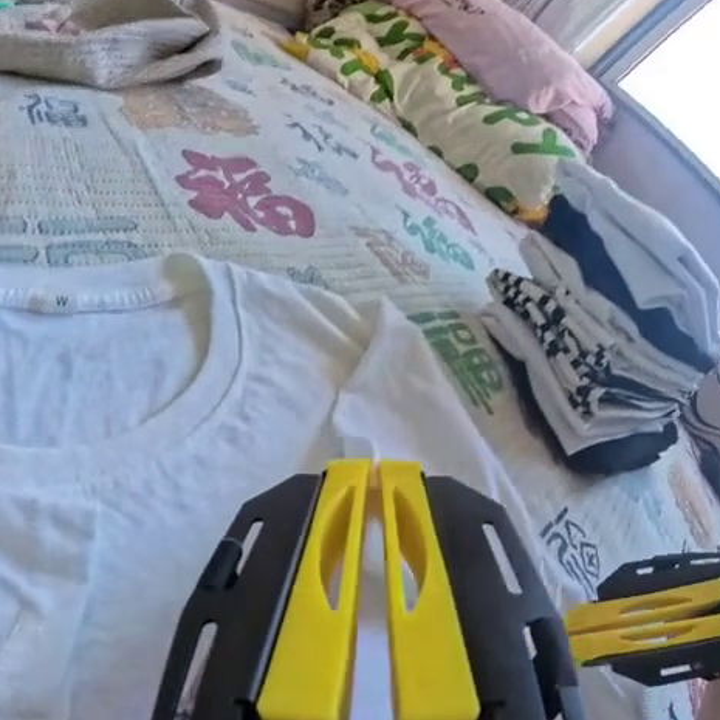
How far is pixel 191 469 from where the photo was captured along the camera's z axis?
18.3 cm

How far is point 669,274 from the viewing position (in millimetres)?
328

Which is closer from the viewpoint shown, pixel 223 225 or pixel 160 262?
pixel 160 262

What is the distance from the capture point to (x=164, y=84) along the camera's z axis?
0.47 metres

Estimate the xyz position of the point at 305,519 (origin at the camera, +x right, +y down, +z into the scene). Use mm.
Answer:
(-13, 36, 94)

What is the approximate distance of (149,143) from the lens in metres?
0.36

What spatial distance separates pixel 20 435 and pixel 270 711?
0.532 feet

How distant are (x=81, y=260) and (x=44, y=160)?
0.12 m

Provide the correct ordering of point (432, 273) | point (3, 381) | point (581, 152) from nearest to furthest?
point (3, 381)
point (432, 273)
point (581, 152)

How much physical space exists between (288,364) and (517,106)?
1.25 metres

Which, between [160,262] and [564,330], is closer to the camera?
[160,262]

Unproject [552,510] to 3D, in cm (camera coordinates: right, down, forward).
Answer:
(16.1, 12.0, 32.3)

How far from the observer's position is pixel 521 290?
0.44 meters

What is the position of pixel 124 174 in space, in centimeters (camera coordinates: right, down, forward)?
(-18.2, -15.3, 30.4)

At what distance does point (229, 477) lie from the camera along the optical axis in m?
0.19

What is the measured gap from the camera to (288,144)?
51.6 centimetres

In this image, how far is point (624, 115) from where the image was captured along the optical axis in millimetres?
1315

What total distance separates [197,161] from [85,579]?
1.197 feet

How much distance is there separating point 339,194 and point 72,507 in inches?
16.96

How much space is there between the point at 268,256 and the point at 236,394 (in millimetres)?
144

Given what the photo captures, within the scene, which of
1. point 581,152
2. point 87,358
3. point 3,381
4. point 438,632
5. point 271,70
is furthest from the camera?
point 581,152

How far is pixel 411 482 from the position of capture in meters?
0.11

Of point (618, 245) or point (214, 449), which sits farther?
point (618, 245)
